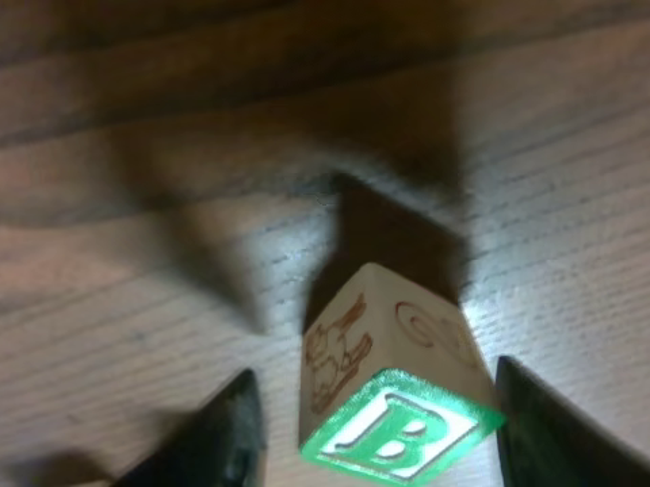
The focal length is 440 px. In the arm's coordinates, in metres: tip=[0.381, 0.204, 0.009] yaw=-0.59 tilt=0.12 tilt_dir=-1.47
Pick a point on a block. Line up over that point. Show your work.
Block: pixel (396, 405)
Going straight down, the gripper lands at: (365, 402)
Gap right in the image ≈ 0.005 m
Gap up in the image ≈ 0.011 m
Image right, in the arm's axes = (cos(yaw), sin(yaw)) = (cos(-0.59), sin(-0.59)) = (0.831, -0.556)
Image up, in the arm's axes = (-sin(yaw), cos(yaw)) = (0.556, 0.831)
Move = gap right × image right + gap up × image up = 0.005 × (0.831, -0.556) + 0.011 × (0.556, 0.831) = (0.010, 0.006) m
Goal = tip + move = (0.381, 0.204) + (0.010, 0.006) = (0.391, 0.210) m
Distance to move = √(0.010² + 0.006²) = 0.012 m
Already lined up (within 0.02 m)? 0.012 < 0.02, so yes
